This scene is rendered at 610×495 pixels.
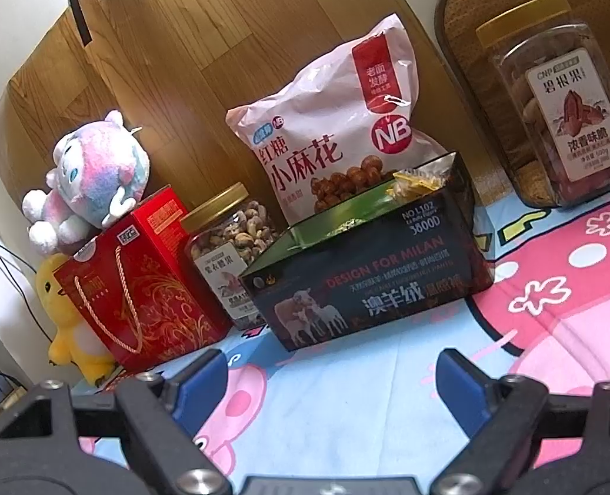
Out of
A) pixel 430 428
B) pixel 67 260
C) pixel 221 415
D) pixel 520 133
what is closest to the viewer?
pixel 430 428

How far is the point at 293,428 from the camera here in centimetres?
28.5

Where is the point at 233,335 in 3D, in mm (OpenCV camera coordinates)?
(-89, 108, 529)

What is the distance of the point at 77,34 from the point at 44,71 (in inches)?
3.75

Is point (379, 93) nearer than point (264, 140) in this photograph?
Yes

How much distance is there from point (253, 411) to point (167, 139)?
412 mm

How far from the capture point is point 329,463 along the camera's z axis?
23.4cm

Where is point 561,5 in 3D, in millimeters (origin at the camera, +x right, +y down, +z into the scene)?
(202, -196, 268)

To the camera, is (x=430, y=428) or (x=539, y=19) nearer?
(x=430, y=428)

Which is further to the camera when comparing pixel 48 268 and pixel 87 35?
pixel 48 268

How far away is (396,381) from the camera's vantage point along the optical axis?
269 millimetres

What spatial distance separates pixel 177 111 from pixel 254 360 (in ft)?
1.167

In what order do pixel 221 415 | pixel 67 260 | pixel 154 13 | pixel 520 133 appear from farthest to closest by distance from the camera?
pixel 67 260
pixel 154 13
pixel 520 133
pixel 221 415

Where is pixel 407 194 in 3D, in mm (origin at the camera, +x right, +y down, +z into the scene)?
(76, -39, 319)

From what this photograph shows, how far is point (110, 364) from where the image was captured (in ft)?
2.175

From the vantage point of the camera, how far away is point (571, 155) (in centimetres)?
30.0

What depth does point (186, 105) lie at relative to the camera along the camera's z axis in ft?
1.834

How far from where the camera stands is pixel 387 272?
12.80 inches

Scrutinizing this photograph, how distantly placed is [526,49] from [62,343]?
746 mm

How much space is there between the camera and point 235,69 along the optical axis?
0.515 meters

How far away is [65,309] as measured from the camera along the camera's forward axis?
1.982ft

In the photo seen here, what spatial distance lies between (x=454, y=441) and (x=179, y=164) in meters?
0.524

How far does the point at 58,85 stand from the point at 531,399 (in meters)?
0.743
